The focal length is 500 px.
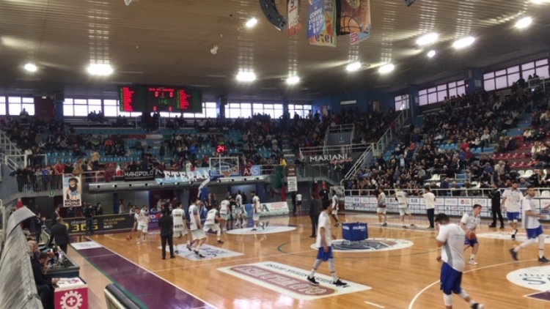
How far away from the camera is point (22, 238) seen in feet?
25.8

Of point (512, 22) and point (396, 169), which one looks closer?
point (512, 22)

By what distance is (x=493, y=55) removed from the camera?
3077 centimetres

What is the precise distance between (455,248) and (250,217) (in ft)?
81.4

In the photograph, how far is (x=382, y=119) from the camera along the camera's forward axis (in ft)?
134

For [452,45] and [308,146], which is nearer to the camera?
[452,45]

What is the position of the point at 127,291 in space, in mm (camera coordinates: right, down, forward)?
(-3283, 3071, 11062)

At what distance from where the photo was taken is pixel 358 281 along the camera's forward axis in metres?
11.0

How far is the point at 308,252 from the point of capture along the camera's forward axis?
1566cm

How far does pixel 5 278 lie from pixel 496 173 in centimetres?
2280

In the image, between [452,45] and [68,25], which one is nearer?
[68,25]

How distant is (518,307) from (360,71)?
26132 mm

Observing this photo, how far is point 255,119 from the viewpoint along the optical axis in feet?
143

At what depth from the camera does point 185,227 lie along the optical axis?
16.9 meters

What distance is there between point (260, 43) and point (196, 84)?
12.1 meters

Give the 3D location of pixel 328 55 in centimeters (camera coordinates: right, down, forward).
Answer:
(297, -548, 2730)

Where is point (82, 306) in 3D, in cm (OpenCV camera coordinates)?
(-306, 242, 788)

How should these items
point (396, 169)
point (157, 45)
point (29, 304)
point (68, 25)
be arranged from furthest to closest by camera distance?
point (396, 169) > point (157, 45) > point (68, 25) > point (29, 304)

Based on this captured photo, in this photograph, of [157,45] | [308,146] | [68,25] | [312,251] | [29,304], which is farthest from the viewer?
[308,146]

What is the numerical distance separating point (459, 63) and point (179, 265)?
82.6ft

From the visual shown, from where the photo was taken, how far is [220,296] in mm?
10289

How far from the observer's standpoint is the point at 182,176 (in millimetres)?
30609

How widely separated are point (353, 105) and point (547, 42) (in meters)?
17.6
